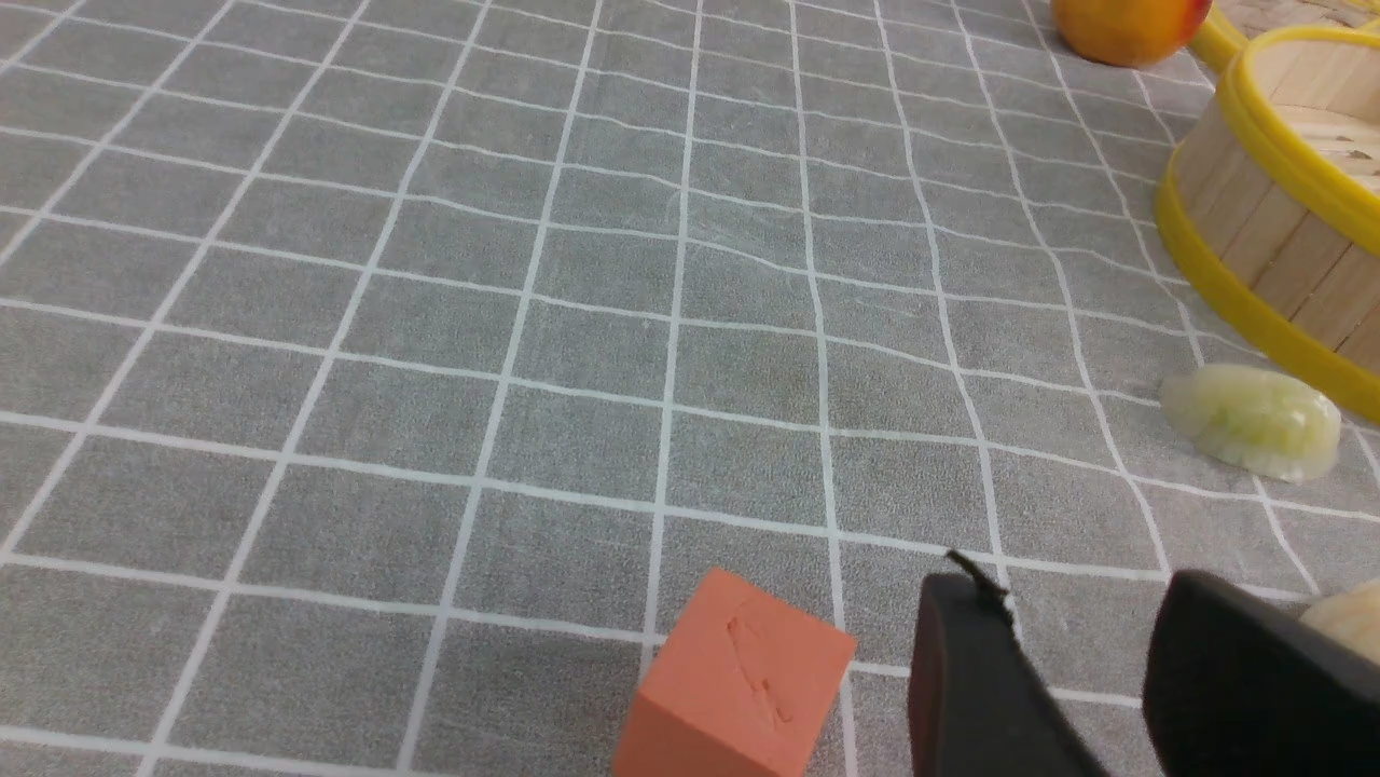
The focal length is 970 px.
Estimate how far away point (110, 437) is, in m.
0.23
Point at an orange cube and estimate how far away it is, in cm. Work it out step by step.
Pixel: (740, 686)
Opposite edges: (652, 666), (817, 735)
Size in pixels = √((817 − 652)² + (735 − 666)²) = 179 px
Actual size ≈ 3.3 cm
Depth = focal length × actual size ÷ size in pixels = 970 × 3.3 ÷ 179 = 17.9 cm
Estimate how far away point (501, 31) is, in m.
0.41
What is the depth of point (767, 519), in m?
0.26
